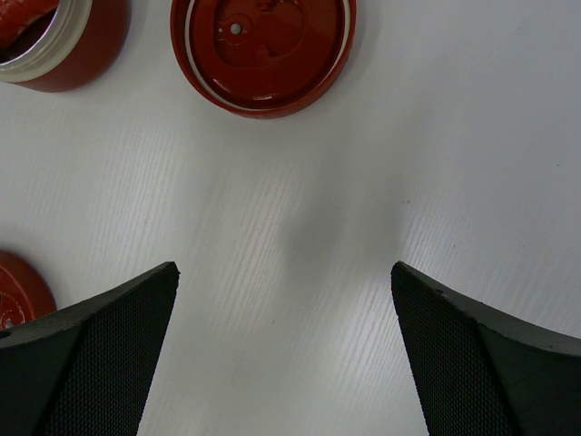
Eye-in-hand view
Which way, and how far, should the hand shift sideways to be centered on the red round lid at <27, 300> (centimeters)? Estimate: 19.1cm left.
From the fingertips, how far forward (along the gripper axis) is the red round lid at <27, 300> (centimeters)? Something like 4.3cm.
